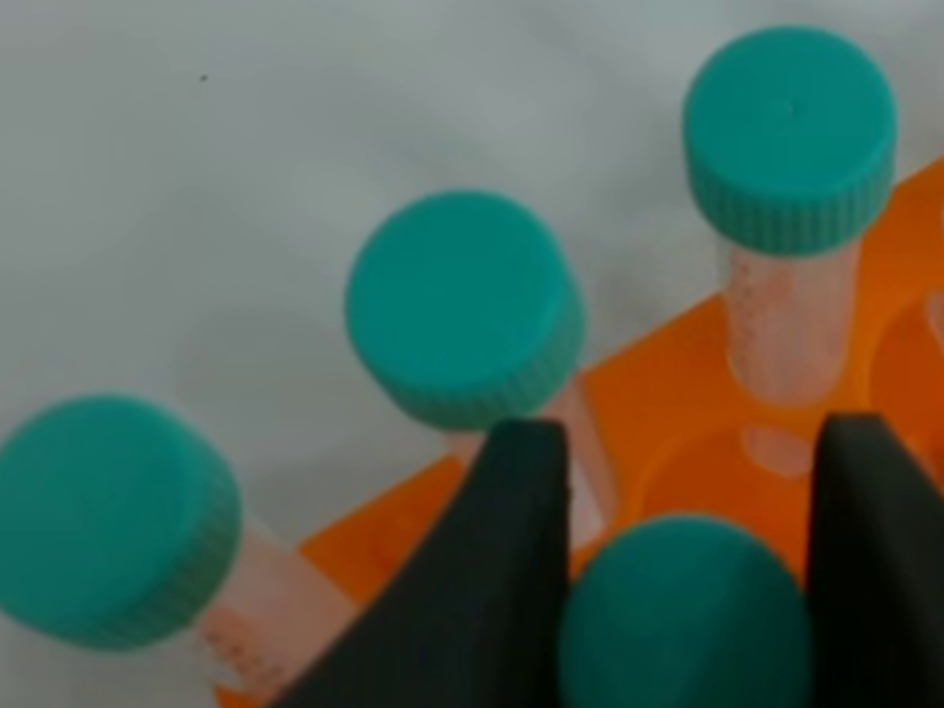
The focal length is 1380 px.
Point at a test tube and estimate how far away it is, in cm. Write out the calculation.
Pixel: (685, 627)
Edge pixels: (565, 616), (806, 616)
Apparent span = 806 − 565 = 241 px
Real span ≈ 1.9 cm
Distance = focal length × real span ÷ apparent span = 1380 × 1.9 ÷ 241 = 10.9 cm
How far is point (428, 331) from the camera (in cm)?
13.6
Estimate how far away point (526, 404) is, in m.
0.14
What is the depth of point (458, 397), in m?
0.13
